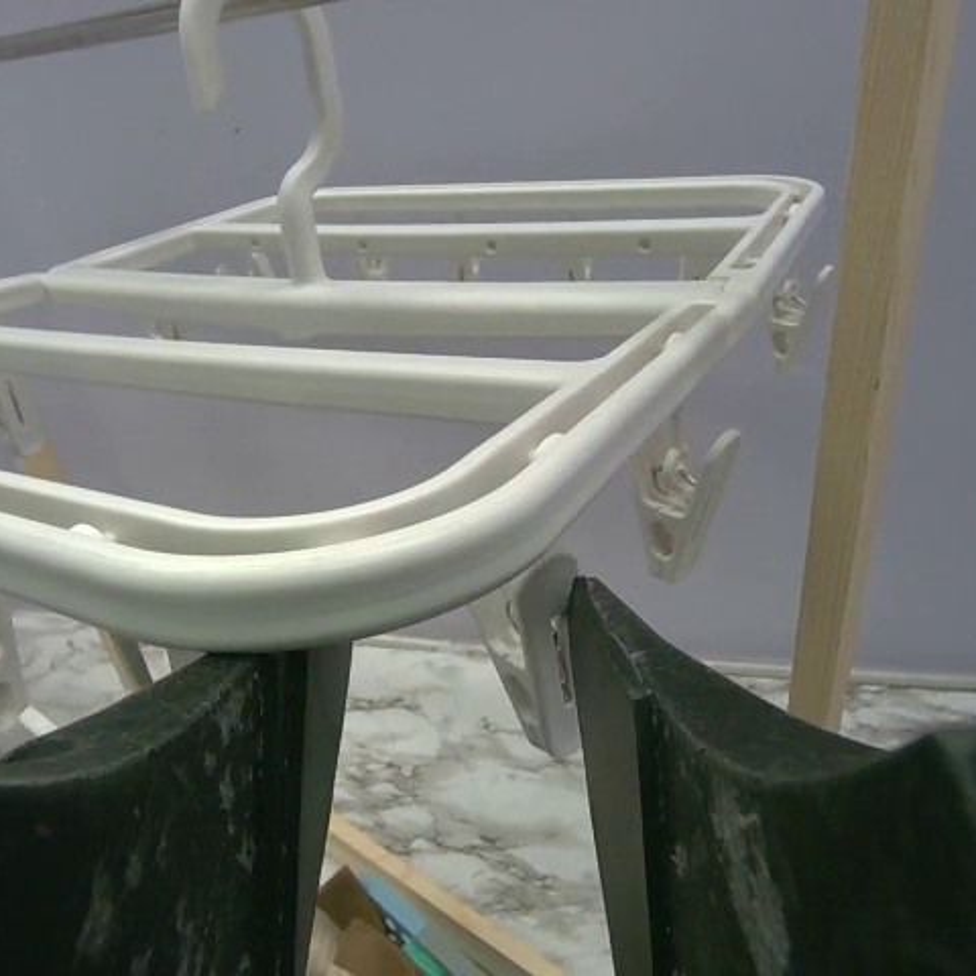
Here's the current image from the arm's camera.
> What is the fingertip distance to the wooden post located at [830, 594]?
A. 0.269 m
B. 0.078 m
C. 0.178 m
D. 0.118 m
D. 0.118 m
